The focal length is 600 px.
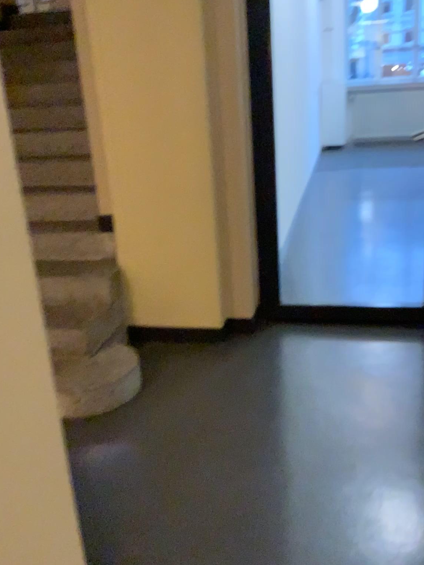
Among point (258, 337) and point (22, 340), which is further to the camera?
point (258, 337)

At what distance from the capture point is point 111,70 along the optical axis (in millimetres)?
2903

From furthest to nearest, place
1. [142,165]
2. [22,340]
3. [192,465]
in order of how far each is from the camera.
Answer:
[142,165] → [192,465] → [22,340]

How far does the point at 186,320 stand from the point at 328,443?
3.85ft

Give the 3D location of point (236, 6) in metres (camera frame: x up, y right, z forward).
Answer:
(1.30, 0.12, 2.77)

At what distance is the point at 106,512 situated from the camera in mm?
2072

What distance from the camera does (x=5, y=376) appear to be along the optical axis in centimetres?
101

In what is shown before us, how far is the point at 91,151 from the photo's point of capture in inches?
124

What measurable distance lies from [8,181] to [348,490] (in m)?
1.65

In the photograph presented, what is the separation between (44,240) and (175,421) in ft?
4.58

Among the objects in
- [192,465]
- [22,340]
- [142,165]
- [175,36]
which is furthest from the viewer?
[142,165]

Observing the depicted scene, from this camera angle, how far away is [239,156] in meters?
3.07

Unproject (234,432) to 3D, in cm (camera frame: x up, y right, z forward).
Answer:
(-62, 9, 250)

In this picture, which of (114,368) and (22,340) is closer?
(22,340)

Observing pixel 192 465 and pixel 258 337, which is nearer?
pixel 192 465

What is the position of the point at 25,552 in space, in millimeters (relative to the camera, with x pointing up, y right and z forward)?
(-482, -334, 1094)

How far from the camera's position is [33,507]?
3.73 feet

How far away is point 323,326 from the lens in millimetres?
3411

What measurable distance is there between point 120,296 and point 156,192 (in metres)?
0.58

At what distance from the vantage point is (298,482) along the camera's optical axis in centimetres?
218

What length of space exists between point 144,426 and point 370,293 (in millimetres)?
1682

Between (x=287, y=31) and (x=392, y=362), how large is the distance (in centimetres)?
176

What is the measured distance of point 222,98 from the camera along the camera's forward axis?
9.59 ft
